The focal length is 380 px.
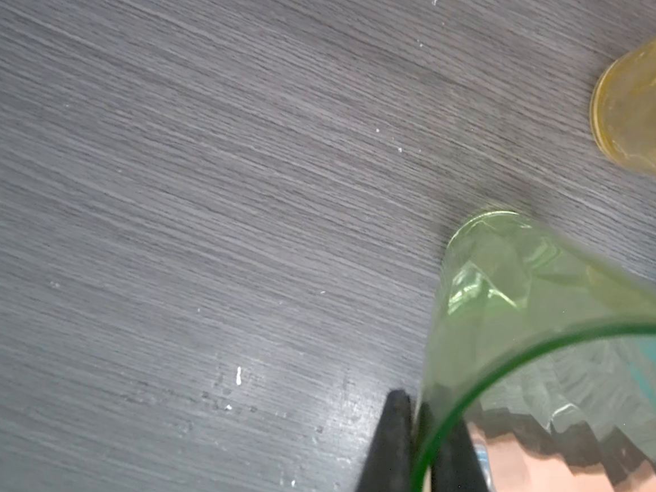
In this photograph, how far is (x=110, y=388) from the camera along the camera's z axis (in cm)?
24.6

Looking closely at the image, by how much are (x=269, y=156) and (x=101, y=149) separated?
0.082 metres

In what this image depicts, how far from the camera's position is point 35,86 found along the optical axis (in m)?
0.216

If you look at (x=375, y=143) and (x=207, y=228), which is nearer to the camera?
(x=375, y=143)

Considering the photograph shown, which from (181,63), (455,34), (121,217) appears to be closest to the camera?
(455,34)

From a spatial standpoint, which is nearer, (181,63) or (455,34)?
(455,34)

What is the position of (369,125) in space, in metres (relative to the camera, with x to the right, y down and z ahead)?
(0.023, -0.059, 0.194)

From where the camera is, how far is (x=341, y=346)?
0.223 meters

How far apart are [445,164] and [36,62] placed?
0.206 metres

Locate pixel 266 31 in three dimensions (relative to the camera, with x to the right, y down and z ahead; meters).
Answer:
(-0.030, -0.101, 0.192)

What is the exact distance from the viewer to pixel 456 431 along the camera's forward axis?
7.6 centimetres

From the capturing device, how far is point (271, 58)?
0.639 feet

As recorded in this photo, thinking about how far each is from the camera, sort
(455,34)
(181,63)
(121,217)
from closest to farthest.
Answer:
(455,34)
(181,63)
(121,217)

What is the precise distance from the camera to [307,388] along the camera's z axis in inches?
9.08

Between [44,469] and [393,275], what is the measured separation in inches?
8.32

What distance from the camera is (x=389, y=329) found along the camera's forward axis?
0.217 m

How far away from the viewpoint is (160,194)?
21.9 centimetres

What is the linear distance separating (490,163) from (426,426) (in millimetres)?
148

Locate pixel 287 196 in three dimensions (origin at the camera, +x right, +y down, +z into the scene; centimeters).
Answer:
(-1.9, -2.5, 20.9)

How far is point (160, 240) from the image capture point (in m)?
0.224

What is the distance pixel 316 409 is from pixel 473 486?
0.176 meters

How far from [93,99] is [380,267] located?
0.163 m

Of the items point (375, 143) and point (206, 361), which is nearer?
point (375, 143)
